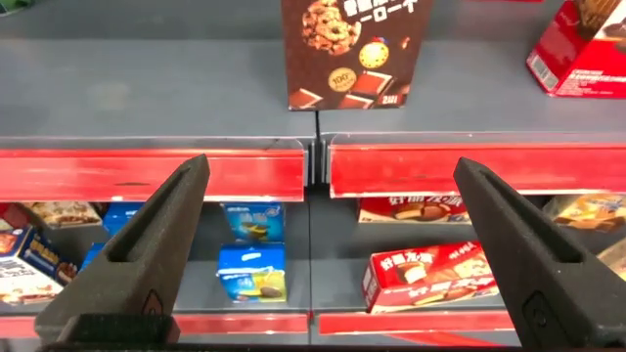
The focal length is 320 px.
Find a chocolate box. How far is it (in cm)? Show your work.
Location: (353, 38)
Endpoints: (286, 55), (418, 55)
Apparent size = 418 − 286 = 132 px
Physical size ≈ 8.9 cm
Distance = focal length × physical size / apparent size = 320 × 8.9 / 132 = 21.6 cm
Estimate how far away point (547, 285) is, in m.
0.07
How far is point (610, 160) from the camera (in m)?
0.24
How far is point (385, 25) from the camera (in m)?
0.20
